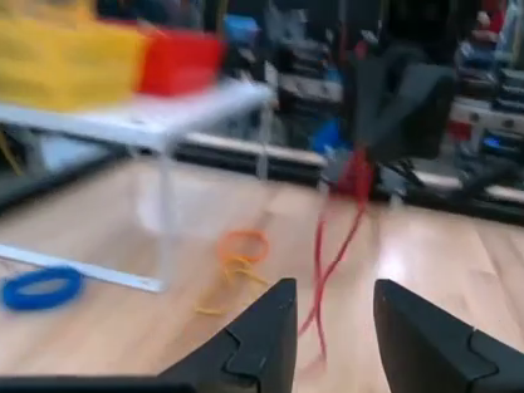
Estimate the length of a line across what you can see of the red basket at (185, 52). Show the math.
Actual size ≈ 5.8 cm
Opposite edges: (177, 94), (188, 31)
Size in pixels = √((188 − 177)² + (94 − 31)²) = 64 px
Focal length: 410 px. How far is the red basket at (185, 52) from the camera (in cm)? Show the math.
Distance from the camera = focal length × actual size ÷ size in pixels = 410 × 5.8 ÷ 64 = 37.2 cm
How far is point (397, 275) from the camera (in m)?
0.42
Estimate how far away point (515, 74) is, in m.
0.24
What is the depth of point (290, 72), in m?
0.29
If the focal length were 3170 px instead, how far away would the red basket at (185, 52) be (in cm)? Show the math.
Distance from the camera = focal length × actual size ÷ size in pixels = 3170 × 5.8 ÷ 64 = 287.3 cm
